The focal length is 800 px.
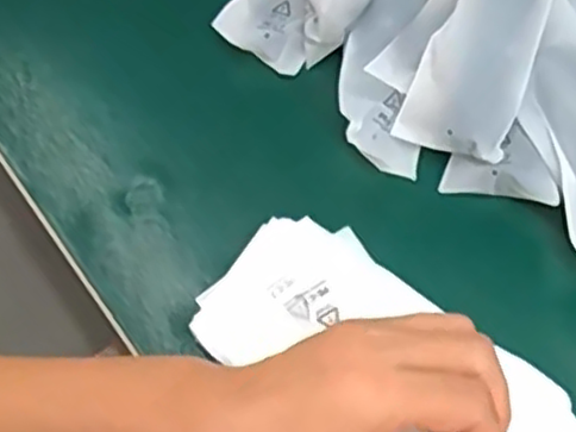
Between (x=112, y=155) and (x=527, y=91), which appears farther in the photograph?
(x=112, y=155)

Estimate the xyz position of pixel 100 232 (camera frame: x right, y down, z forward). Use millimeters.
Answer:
(-99, 8, 440)

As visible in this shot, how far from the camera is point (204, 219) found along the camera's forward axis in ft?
1.451

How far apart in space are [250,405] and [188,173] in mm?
177

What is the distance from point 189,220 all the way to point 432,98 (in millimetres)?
147

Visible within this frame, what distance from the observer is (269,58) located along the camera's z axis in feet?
1.547

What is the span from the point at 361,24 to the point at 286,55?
0.049 m

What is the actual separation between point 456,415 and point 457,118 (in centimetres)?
17.4

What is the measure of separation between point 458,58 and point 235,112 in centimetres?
13.3

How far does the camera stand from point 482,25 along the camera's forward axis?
1.372 ft

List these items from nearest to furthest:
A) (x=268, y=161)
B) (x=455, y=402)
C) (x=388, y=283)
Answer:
(x=455, y=402) → (x=388, y=283) → (x=268, y=161)

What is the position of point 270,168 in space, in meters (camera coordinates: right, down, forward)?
(-0.009, -0.027, 0.445)

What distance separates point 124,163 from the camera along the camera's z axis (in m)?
0.459

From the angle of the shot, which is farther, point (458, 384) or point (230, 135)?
point (230, 135)

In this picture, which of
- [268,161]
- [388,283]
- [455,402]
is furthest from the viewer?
[268,161]

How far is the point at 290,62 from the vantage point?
47.0 centimetres

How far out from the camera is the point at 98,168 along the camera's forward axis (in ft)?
1.497

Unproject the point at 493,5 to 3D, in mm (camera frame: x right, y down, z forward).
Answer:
(111, -114, 418)

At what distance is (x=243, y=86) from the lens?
474 mm

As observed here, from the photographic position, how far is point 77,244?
0.440m

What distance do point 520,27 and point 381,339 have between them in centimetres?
20.0

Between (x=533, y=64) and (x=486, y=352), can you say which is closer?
(x=486, y=352)

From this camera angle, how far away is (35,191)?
449 millimetres
